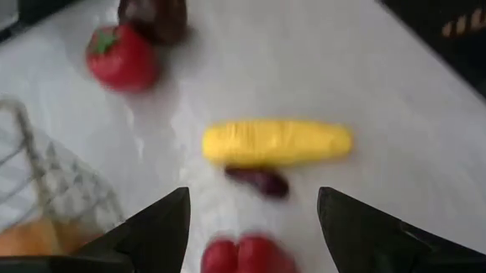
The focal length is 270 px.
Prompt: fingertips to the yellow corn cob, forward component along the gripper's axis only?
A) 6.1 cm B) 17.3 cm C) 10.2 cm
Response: C

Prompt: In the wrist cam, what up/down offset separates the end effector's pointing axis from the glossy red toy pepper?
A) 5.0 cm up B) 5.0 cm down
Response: B

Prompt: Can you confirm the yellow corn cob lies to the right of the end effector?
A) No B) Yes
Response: B

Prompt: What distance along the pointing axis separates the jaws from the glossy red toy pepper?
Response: 1.6 cm

